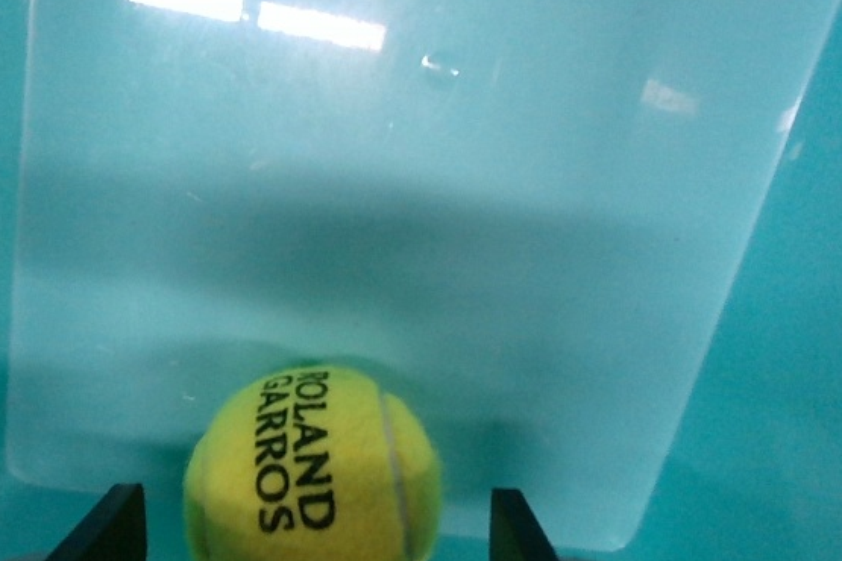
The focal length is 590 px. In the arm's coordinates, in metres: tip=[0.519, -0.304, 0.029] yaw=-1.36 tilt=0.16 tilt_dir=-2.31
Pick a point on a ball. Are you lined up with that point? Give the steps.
Ball: at (313, 495)
Spot straight below the gripper: (323, 502)
Error right in the image ~ -0.003 m
Error up in the image ~ 0.018 m
Image right, in the arm's axes = (cos(yaw), sin(yaw)) = (cos(-1.36), sin(-1.36)) = (0.209, -0.978)
Image up, in the arm's axes = (-sin(yaw), cos(yaw)) = (0.978, 0.209)
Move = error right * image right + error up * image up = -0.003 * (0.209, -0.978) + 0.018 * (0.978, 0.209) = (0.017, 0.007) m
Goal = tip + move = (0.519, -0.304) + (0.017, 0.007) = (0.536, -0.297) m
Distance to move = sqrt(0.017**2 + 0.007**2) = 0.018 m
Lined up (within 0.02 m)? 0.018 < 0.02, so yes
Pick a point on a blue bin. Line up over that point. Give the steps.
Blue bin: at (512, 172)
Spot straight below the gripper: (323, 502)
Error right in the image ~ 0.058 m
Error up in the image ~ 0.089 m
Image right, in the arm's axes = (cos(yaw), sin(yaw)) = (cos(-1.36), sin(-1.36)) = (0.209, -0.978)
Image up, in the arm's axes = (-sin(yaw), cos(yaw)) = (0.978, 0.209)
Move = error right * image right + error up * image up = 0.058 * (0.209, -0.978) + 0.089 * (0.978, 0.209) = (0.099, -0.038) m
Goal = tip + move = (0.519, -0.304) + (0.099, -0.038) = (0.618, -0.342) m
Distance to move = sqrt(0.099**2 + (-0.038)**2) = 0.106 m
Lined up before moving (within 0.02 m)? 0.106 >= 0.02, so no
